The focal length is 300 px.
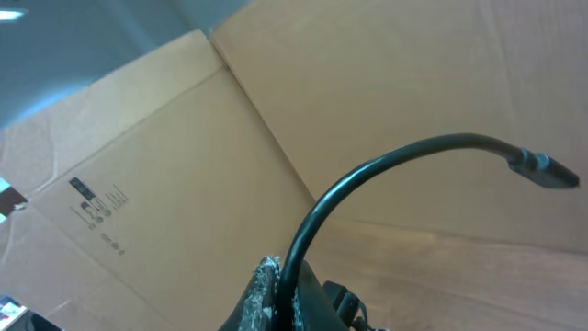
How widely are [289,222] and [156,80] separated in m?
0.667

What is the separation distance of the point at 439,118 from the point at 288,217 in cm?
69.0

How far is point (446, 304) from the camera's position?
66.9cm

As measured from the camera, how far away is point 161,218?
0.836 meters

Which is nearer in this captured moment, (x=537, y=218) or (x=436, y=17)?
(x=436, y=17)

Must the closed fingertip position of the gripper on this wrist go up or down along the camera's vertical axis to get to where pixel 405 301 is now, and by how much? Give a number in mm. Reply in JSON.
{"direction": "down", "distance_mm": 301}

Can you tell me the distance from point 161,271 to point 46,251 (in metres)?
0.268

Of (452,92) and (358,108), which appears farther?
(358,108)

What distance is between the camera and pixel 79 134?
0.723m

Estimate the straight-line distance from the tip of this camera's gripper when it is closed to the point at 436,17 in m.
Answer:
0.530

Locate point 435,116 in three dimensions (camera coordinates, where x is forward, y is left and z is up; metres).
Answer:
(0.602, -0.293, 0.097)

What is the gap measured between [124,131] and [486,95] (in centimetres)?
82.8

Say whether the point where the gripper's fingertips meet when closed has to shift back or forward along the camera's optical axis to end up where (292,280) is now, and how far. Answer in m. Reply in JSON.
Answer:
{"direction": "back", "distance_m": 0.018}

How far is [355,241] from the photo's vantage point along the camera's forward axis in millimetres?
983

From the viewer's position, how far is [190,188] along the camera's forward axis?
0.894 meters

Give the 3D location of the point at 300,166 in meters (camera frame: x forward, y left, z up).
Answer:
(1.031, -0.033, -0.010)

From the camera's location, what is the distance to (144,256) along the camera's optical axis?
802 mm

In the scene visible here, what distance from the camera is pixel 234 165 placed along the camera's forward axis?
99.2 cm

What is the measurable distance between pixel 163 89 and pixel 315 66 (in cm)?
45.3

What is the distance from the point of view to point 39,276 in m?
0.665

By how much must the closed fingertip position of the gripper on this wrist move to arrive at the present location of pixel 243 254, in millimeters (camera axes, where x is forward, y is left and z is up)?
(907, 159, -268)

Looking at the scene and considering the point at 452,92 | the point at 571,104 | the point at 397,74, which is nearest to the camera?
the point at 571,104

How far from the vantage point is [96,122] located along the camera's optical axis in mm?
748

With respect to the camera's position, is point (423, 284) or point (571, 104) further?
point (423, 284)

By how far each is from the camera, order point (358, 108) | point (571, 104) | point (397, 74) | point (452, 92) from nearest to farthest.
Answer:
point (571, 104) → point (452, 92) → point (397, 74) → point (358, 108)

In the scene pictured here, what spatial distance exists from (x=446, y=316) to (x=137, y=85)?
3.127 ft

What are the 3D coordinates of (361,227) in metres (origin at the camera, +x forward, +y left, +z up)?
(1.017, -0.239, -0.216)
